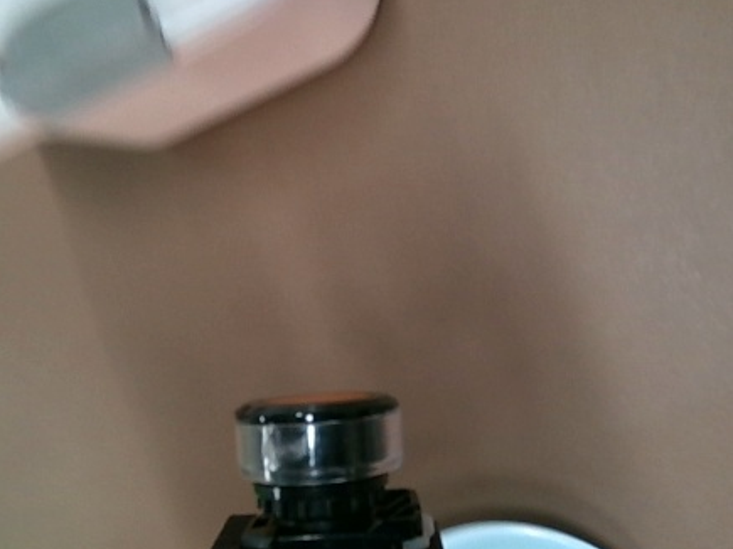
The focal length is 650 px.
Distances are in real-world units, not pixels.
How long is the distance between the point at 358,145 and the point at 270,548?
27.6 cm

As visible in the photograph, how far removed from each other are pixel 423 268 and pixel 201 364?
0.156m

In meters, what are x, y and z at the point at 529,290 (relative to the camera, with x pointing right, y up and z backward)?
(0.087, -0.009, -0.346)

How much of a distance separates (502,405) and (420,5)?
22.1 cm

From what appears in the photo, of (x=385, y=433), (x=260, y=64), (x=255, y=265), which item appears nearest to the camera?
(x=385, y=433)

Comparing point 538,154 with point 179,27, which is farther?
point 538,154

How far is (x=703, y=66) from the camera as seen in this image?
0.318 m

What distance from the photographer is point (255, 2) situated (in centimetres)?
23.2

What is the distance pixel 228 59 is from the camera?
0.936ft

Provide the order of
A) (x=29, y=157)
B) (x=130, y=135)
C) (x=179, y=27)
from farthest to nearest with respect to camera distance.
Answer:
1. (x=29, y=157)
2. (x=130, y=135)
3. (x=179, y=27)

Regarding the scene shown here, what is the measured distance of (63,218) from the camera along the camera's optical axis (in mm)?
441

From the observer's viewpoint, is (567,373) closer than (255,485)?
No

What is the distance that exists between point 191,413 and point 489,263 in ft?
0.694

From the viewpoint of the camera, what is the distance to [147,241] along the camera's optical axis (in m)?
0.421

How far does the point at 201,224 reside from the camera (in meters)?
0.408

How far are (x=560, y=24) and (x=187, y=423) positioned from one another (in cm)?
31.8

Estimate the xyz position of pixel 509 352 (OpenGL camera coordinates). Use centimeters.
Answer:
(7.8, -4.3, -35.0)

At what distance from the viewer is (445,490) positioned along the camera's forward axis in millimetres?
363

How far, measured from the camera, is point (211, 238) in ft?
1.332

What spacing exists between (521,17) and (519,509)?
26.2 cm

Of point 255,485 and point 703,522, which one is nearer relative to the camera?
point 255,485

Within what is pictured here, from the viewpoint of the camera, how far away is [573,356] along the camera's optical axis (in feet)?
1.114

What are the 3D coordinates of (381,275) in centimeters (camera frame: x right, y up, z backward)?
(0.9, -0.1, -37.2)
